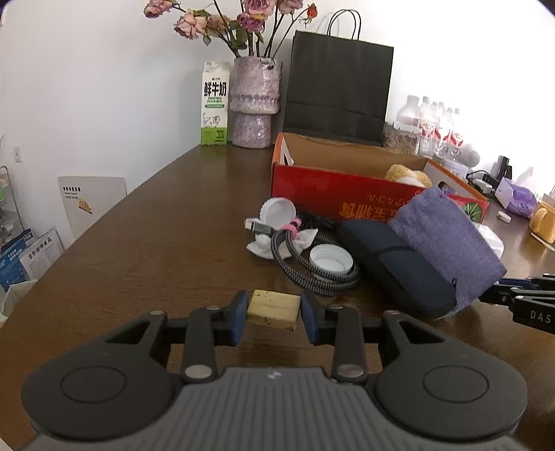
- When you look at this photo, can you tell me which of the two, the surface at column 366, row 69 or the surface at column 132, row 306, is positioned farther away from the camera that took it?
- The surface at column 366, row 69
- I'd like to know the distance between the surface at column 204, row 420 and the surface at column 267, row 332. Answer in mm.
- 147 mm
- Pick the farther one: the surface at column 267, row 332 or the surface at column 204, row 420.
- The surface at column 267, row 332
- Distance of the surface at column 132, row 306 relative to the surface at column 399, row 299 (mm)?
- 217 mm
- quick q: the surface at column 269, row 264 under 420 mm from the cam? Answer yes or no.
- Yes
- In this image, which is closer: the surface at column 399, row 299 or the surface at column 443, row 148?
- The surface at column 399, row 299
- Give an estimate of the distance between the surface at column 269, row 264 and the surface at column 443, row 148. Answer in mm.
- 702 mm
